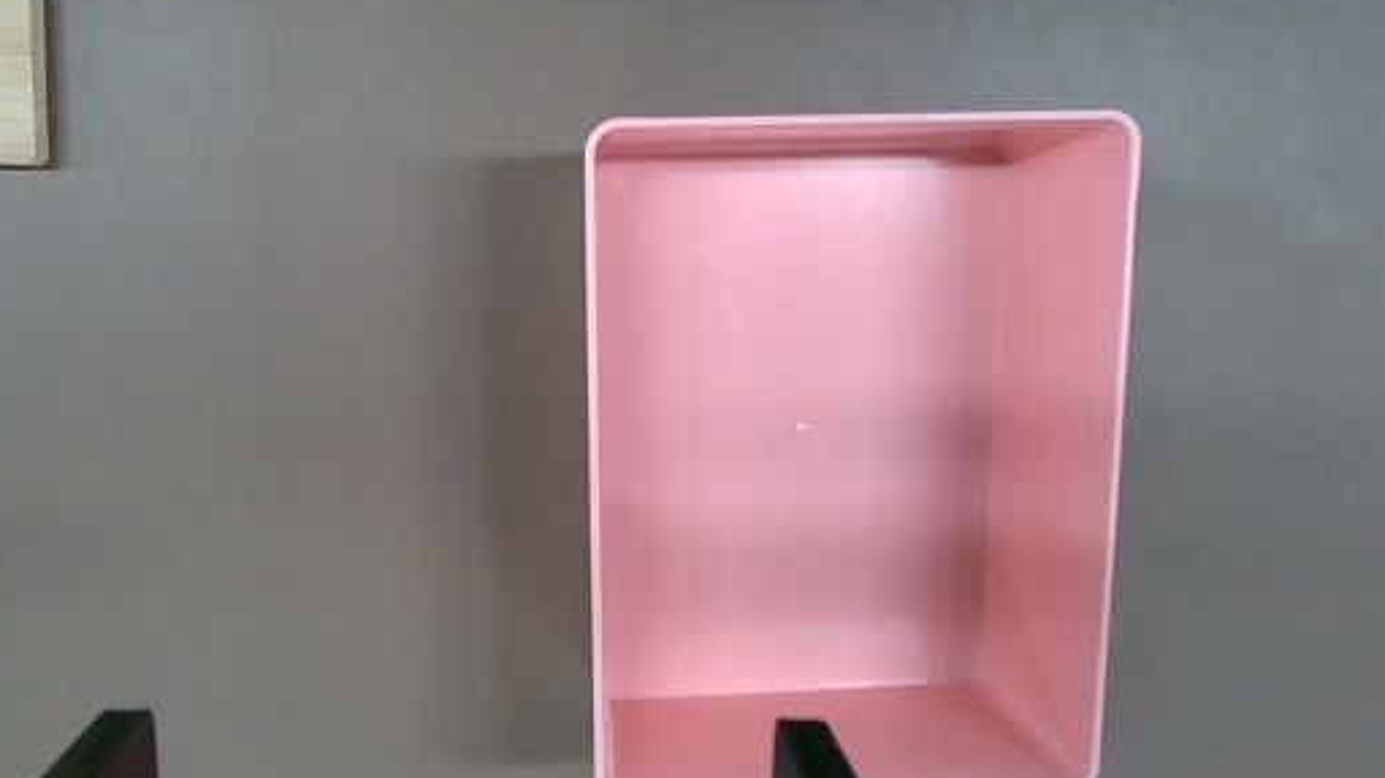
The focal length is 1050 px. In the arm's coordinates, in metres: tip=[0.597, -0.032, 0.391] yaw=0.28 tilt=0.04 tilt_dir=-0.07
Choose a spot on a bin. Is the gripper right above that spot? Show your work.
Bin: pixel (1055, 437)
Going straight down, the gripper lands at: (488, 374)
Offset right in the image ≈ 0.282 m
Offset up in the image ≈ -0.029 m
Image right, in the arm's axes = (cos(yaw), sin(yaw)) = (cos(0.28), sin(0.28)) = (0.961, 0.276)
Image up, in the arm's axes = (-sin(yaw), cos(yaw)) = (-0.276, 0.961)
Move = offset right × image right + offset up × image up = 0.282 × (0.961, 0.276) + (-0.029) × (-0.276, 0.961) = (0.279, 0.050) m
New position = tip + move = (0.597, -0.032) + (0.279, 0.050) = (0.876, 0.018) m
Length of the move = √(0.279² + 0.050²) = 0.283 m
Lined up (within 0.02 m)? 0.283 ≥ 0.02, so no
